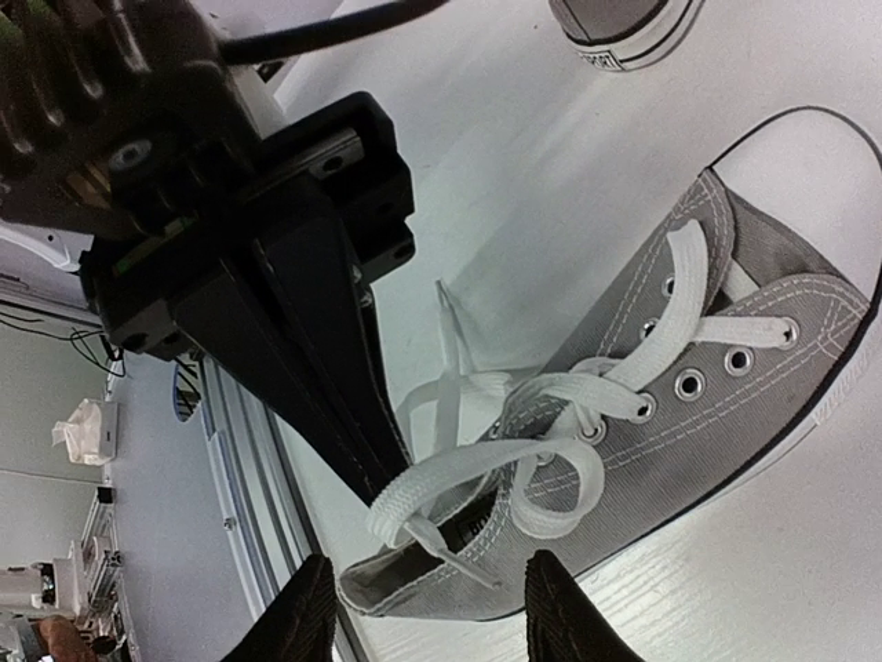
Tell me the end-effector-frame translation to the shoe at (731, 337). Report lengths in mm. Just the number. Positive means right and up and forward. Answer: 81, 36, 40
